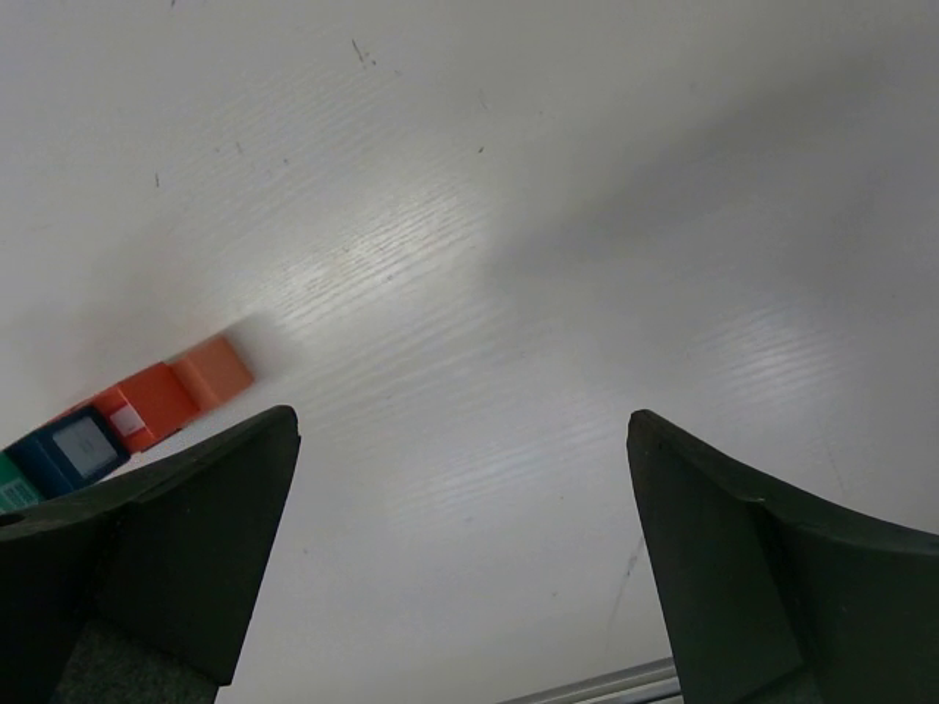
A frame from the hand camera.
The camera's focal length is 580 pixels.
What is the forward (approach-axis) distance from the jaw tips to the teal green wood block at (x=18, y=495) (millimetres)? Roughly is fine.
14
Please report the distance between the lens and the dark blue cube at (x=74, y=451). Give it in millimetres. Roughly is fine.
227
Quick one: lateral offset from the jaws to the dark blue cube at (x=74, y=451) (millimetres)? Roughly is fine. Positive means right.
-157
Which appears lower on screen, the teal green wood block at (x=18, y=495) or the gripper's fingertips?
the teal green wood block at (x=18, y=495)
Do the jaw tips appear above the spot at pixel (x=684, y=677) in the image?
yes
